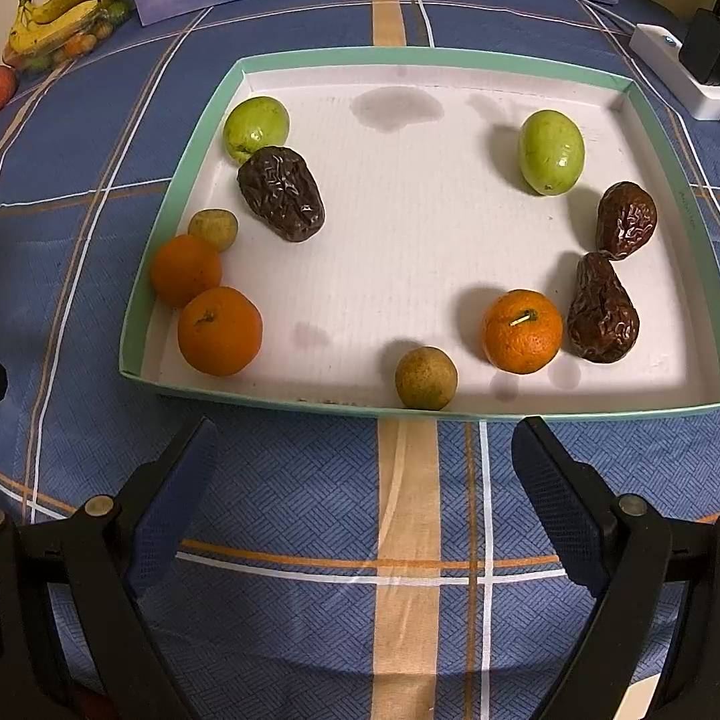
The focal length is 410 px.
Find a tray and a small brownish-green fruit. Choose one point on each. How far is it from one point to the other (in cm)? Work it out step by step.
Tray: at (406, 135), depth: about 23.7 cm
Small brownish-green fruit: at (425, 377), depth: about 15.5 cm
Difference across the image: about 13.3 cm
Depth difference = 23.7 - 15.5 = 8.2 cm
Straight-line distance = sqrt(difference across the image^2 + depth difference^2) = sqrt(13.3^2 + 8.2^2) = 15.6 cm
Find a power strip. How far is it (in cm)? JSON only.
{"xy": [656, 45], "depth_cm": 25.1}
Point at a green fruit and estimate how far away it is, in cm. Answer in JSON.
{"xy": [551, 141], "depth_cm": 18.4}
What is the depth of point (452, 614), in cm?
13.0
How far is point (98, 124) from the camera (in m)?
0.285
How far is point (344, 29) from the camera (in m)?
0.293
